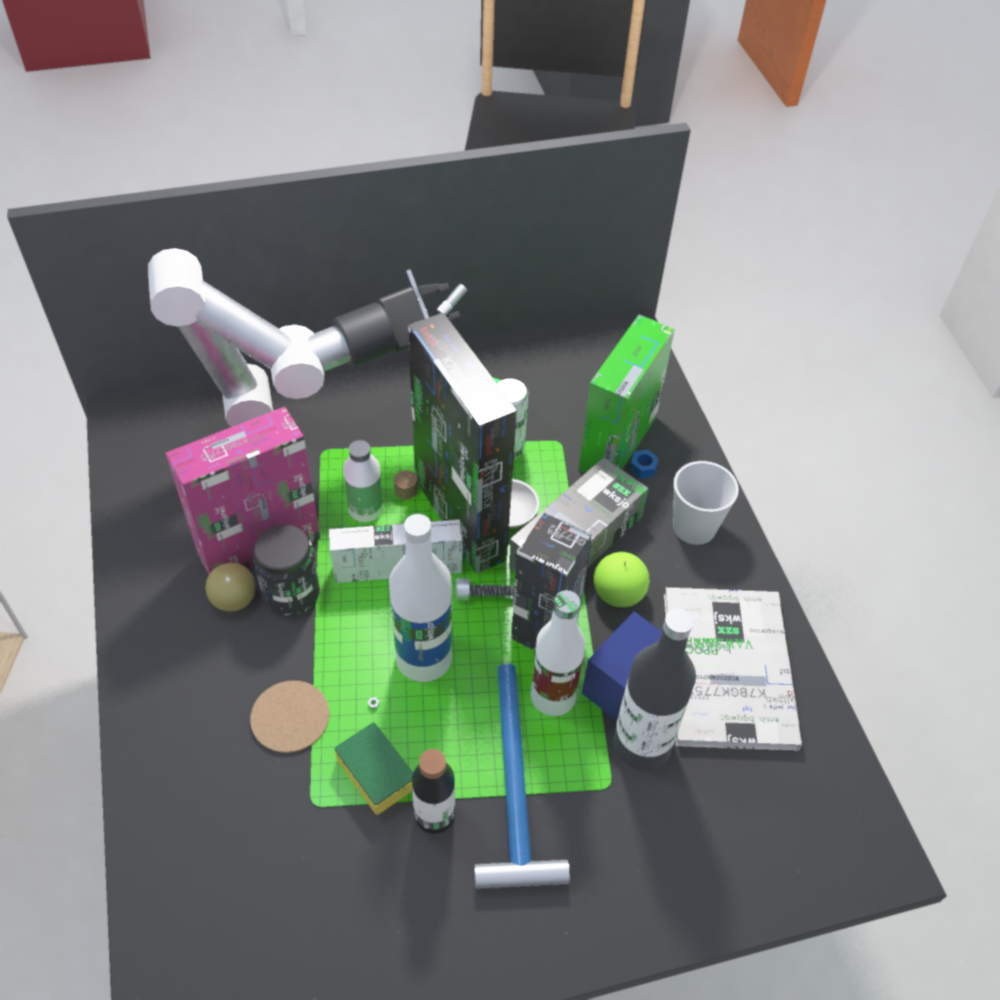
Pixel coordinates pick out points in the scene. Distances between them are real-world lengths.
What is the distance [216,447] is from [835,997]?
4.994 feet

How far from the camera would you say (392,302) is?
1521 mm

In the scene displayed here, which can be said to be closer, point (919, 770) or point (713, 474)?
point (713, 474)

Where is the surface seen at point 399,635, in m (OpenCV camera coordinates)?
(-0.128, 0.173, 1.395)

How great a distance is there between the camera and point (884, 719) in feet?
7.800

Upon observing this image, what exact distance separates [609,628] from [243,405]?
61.1cm

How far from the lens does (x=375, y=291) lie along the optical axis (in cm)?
174.9

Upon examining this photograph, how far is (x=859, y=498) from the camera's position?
2755 millimetres

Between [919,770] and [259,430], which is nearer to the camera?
[259,430]

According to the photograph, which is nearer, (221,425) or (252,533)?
(252,533)

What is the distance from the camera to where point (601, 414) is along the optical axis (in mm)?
1587

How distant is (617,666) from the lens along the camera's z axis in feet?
4.552

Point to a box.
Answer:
(546, 574)

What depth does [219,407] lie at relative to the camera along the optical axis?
5.783 ft

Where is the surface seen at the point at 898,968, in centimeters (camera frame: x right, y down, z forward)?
(74.9, 88.0, 205.9)

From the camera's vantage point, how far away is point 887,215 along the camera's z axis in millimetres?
3468

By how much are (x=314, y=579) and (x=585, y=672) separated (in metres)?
0.391

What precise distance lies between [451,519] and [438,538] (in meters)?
0.075
